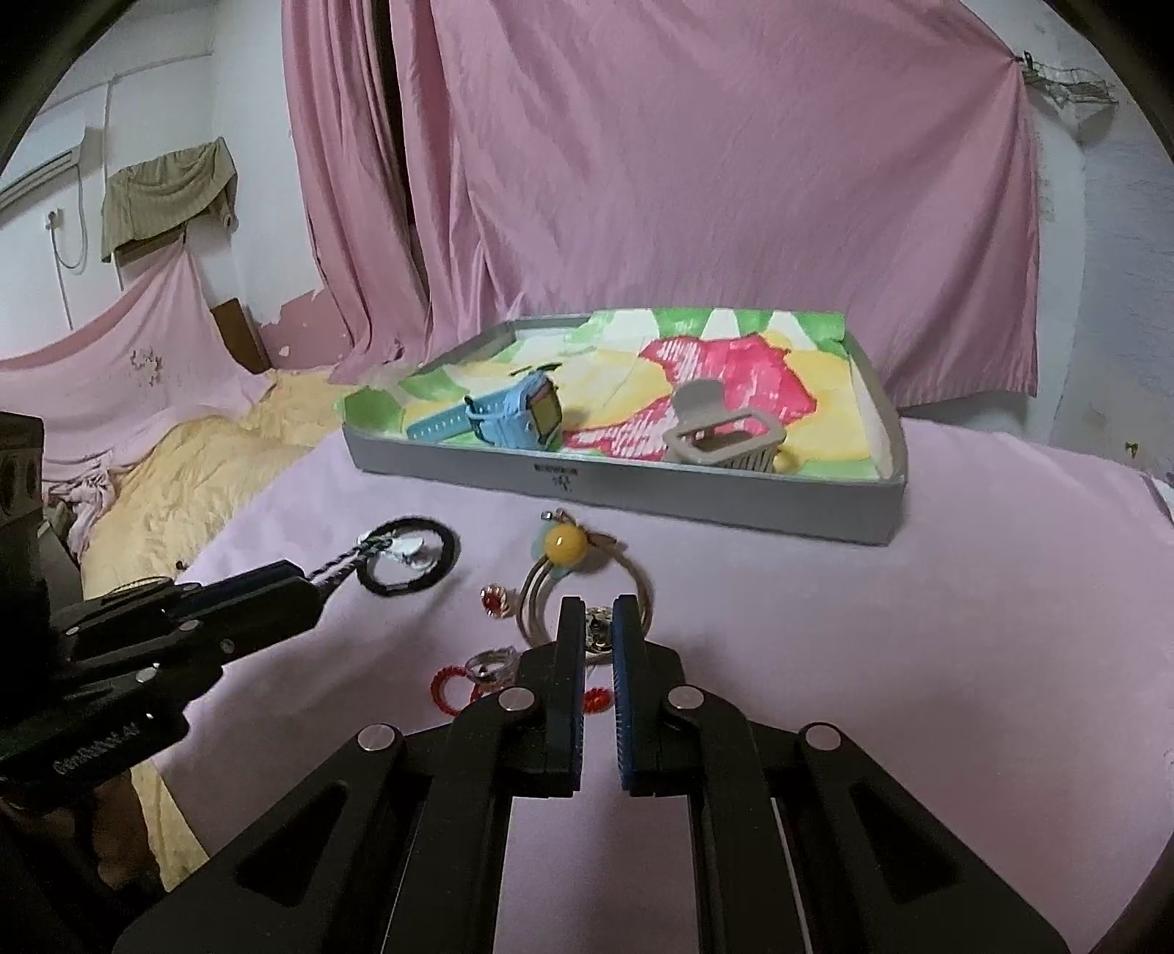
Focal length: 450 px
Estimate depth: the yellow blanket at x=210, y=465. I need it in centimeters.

106.2 cm

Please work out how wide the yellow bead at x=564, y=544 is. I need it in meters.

0.018 m

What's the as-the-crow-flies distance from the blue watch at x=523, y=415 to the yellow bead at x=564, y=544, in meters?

0.097 m

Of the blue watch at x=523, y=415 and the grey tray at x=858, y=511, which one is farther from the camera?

the blue watch

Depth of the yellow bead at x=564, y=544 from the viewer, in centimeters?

18.5 cm

